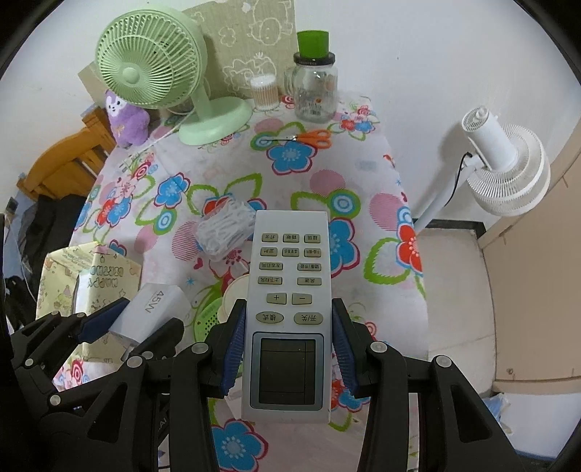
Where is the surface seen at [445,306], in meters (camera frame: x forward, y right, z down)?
(0.886, 0.779, 0.289)

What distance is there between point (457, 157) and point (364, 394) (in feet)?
2.734

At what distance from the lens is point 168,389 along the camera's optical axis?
0.209 ft

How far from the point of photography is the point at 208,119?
39.8 centimetres

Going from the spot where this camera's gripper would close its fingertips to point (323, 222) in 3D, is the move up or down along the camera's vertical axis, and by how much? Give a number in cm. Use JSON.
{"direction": "up", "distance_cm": 5.2}

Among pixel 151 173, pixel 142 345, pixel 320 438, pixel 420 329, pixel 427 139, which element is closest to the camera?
pixel 142 345

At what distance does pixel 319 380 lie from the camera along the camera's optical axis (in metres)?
0.091

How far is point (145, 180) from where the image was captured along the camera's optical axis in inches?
14.92

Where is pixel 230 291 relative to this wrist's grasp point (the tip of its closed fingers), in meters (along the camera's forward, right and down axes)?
(0.126, -0.069, 0.013)

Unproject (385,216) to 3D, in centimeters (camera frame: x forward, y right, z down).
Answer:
(29.3, 13.6, -4.5)

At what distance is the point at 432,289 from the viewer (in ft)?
3.049

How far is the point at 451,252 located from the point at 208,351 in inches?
50.90

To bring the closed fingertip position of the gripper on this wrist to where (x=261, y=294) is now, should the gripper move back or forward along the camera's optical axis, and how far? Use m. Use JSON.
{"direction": "back", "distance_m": 0.018}

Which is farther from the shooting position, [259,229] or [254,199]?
[254,199]

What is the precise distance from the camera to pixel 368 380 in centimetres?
6.3

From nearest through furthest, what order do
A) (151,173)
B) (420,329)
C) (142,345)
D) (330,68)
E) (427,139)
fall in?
1. (142,345)
2. (420,329)
3. (330,68)
4. (151,173)
5. (427,139)

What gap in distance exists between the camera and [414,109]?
1.470 feet

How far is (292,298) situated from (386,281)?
0.622 ft

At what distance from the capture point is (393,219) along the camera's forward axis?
0.290 metres

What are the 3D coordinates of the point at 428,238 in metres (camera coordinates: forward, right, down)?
(1.030, 0.747, -0.055)

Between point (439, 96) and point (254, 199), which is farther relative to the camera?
point (439, 96)

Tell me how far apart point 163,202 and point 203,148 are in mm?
138

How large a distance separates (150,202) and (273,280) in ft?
1.169

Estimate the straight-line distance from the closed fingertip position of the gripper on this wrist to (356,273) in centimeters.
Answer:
15.9

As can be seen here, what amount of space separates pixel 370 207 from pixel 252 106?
36.2 centimetres

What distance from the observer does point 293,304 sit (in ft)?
0.357

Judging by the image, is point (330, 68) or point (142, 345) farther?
point (330, 68)
